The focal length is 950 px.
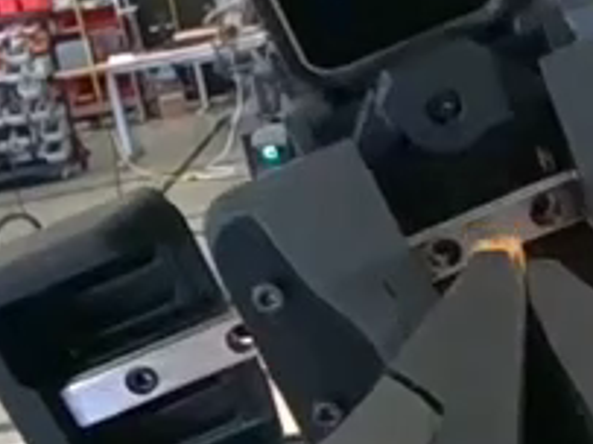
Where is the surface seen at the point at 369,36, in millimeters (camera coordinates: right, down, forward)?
(14, -35, 176)

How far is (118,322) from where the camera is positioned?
0.189m

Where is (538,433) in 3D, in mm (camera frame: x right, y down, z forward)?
(23, 20, 87)

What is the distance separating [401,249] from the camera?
0.157 m

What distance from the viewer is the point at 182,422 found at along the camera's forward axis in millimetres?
195

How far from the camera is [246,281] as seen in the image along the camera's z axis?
16.4 centimetres

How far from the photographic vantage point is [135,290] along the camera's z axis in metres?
0.187

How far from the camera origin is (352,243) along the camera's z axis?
0.157m

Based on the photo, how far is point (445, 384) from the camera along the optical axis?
74 millimetres

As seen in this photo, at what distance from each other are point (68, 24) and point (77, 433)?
5347 mm

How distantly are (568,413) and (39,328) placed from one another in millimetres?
127

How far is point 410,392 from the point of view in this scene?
7.3cm

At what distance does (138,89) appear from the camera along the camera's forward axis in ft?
18.082

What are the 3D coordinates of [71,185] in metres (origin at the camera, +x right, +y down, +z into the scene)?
(-1.205, -0.214, 5.408)
